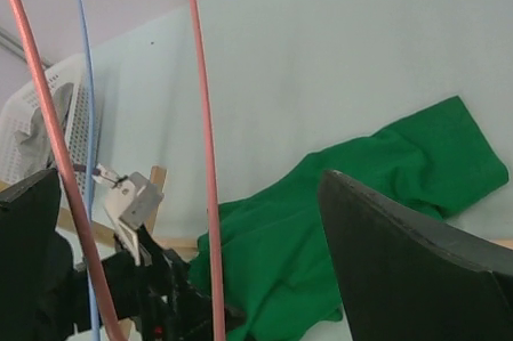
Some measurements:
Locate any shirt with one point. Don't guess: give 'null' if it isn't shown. column 290, row 243
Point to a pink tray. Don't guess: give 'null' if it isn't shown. null
